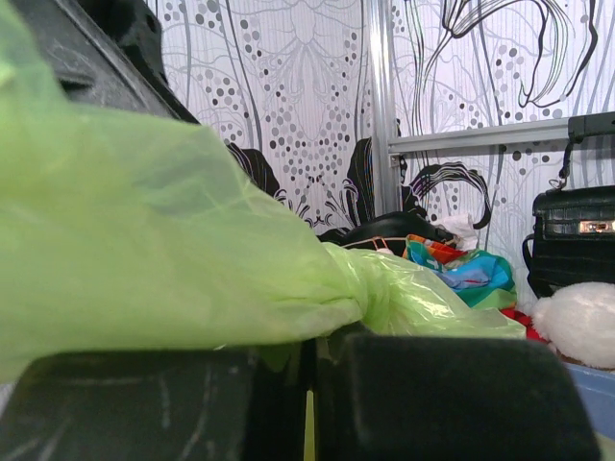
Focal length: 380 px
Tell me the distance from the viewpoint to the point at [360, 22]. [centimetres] 76.9 centimetres
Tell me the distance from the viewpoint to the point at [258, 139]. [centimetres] 68.1 centimetres
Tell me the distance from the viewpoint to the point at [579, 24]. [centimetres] 51.8 centimetres
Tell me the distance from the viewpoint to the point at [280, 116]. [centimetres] 69.8 centimetres
